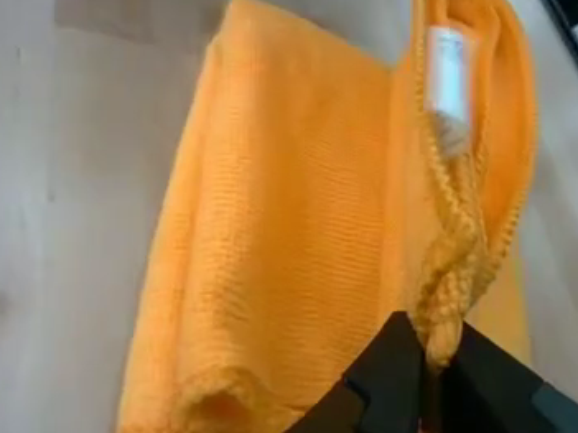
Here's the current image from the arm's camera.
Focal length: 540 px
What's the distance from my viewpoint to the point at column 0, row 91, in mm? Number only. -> 149
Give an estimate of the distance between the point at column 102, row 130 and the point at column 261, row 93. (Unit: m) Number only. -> 0.043
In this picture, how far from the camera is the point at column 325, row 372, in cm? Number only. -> 12.4
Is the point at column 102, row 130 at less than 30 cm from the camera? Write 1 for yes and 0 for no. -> 1
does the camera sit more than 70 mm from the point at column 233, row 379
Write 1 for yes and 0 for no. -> 1
